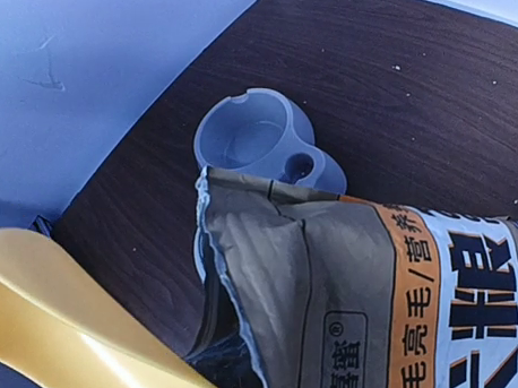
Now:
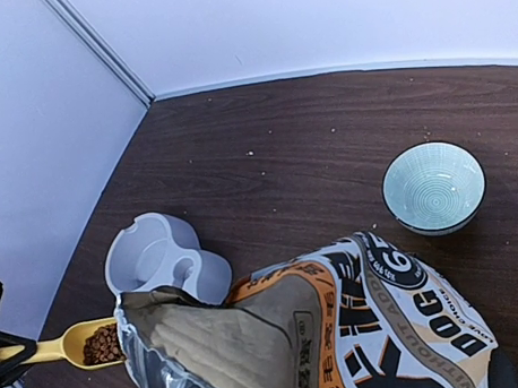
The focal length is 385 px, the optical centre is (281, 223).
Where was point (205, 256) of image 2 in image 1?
[327, 159]
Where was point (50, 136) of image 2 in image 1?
out of view
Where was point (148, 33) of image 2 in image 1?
out of view
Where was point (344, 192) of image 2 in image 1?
[492, 152]
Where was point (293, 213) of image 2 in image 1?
[433, 150]
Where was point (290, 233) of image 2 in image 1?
[424, 170]
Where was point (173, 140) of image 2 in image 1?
[305, 22]
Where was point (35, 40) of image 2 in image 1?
out of view
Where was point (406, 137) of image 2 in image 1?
out of view
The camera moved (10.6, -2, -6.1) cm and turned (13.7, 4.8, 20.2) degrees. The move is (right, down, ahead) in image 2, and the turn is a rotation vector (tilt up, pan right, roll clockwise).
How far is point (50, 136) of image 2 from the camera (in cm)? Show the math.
Match in image 1: out of view, so can't triangulate
Estimated depth ≈ 69.6 cm
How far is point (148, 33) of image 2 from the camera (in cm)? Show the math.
Match in image 1: out of view, so can't triangulate
Estimated depth ≈ 69.7 cm
